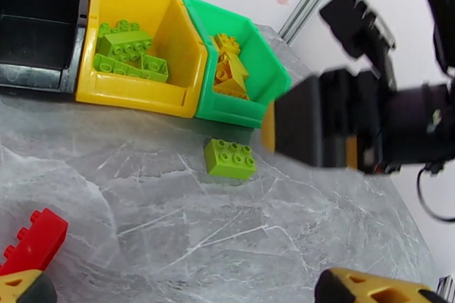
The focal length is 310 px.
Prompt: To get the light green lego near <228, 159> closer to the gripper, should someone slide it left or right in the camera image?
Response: left

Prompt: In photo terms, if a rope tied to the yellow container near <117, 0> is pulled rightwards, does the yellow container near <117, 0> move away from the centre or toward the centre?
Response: toward the centre

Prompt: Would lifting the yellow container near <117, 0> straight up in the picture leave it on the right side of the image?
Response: no

